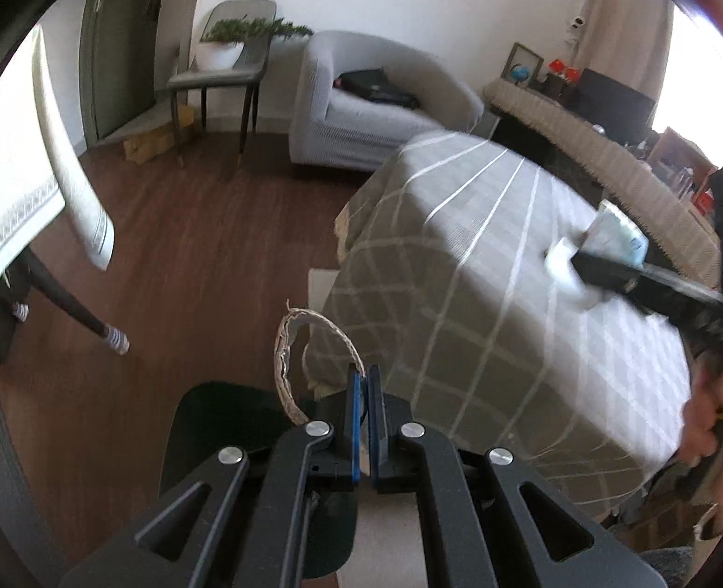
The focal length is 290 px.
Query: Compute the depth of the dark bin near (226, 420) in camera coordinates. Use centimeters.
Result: around 28.8 cm
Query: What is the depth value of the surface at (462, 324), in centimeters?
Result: around 14.6 cm
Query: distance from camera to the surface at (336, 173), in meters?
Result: around 1.193 m
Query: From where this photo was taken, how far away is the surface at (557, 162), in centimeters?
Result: around 131.2 cm
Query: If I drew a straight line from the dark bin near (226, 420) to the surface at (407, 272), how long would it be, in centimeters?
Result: around 26.7 cm
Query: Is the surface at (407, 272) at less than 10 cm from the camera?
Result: no
